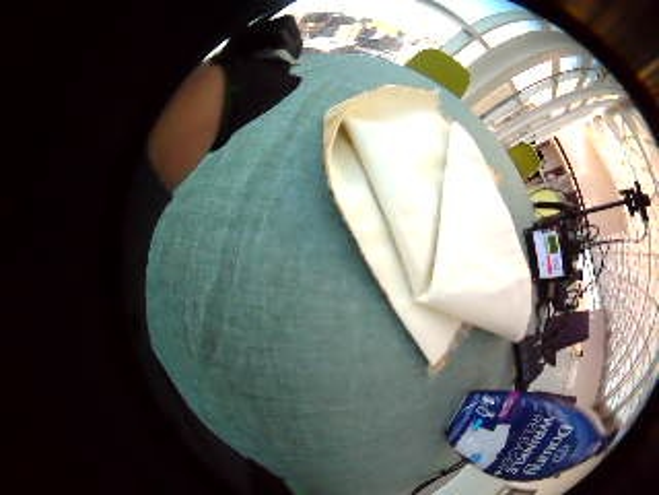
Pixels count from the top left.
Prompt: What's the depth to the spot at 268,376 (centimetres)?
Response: 7.4 cm

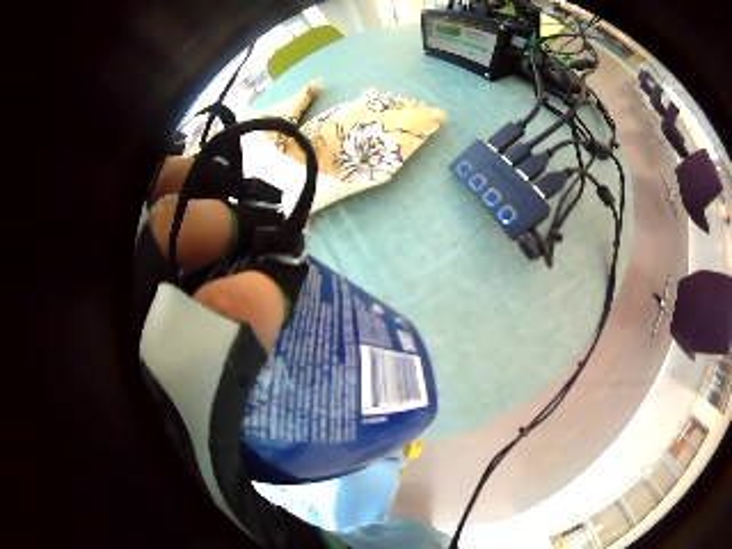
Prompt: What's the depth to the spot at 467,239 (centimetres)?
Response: 16.9 cm

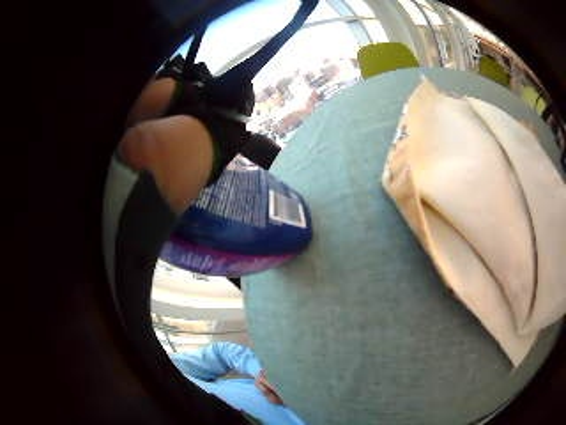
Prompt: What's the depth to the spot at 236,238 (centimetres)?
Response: 8.5 cm

